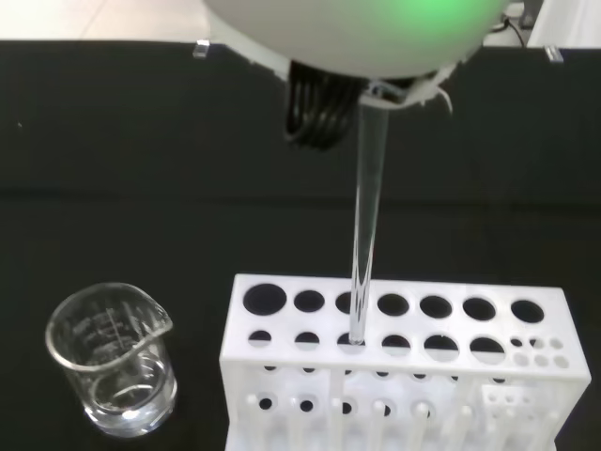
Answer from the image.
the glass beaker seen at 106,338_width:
7 cm.
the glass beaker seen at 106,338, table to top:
10 cm.
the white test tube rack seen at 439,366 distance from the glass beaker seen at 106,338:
24 cm.
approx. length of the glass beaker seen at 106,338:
11 cm.
